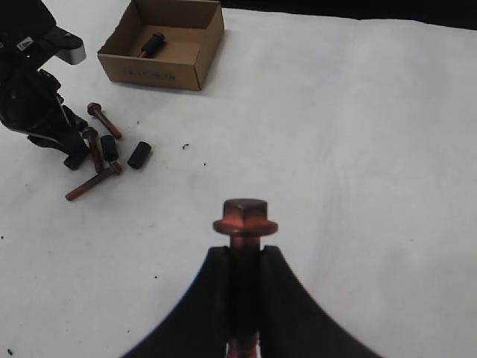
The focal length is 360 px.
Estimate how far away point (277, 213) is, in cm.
42.2
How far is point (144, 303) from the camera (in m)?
0.379
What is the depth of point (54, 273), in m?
0.404
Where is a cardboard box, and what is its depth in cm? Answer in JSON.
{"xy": [149, 72], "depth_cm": 52.9}
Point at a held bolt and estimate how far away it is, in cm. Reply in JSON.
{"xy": [244, 218], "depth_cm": 10.3}
